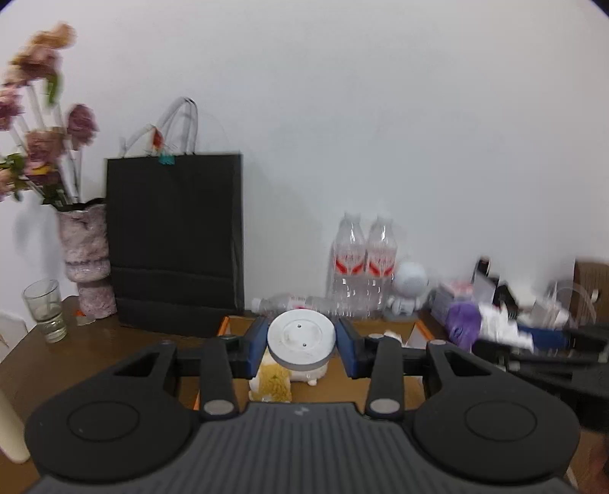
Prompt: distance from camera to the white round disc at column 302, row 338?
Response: About 13.8 centimeters

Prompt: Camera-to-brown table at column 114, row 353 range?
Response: About 40.7 centimeters

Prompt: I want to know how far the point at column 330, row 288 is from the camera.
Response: About 59.1 centimeters

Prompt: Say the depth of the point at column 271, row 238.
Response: About 57.8 centimeters

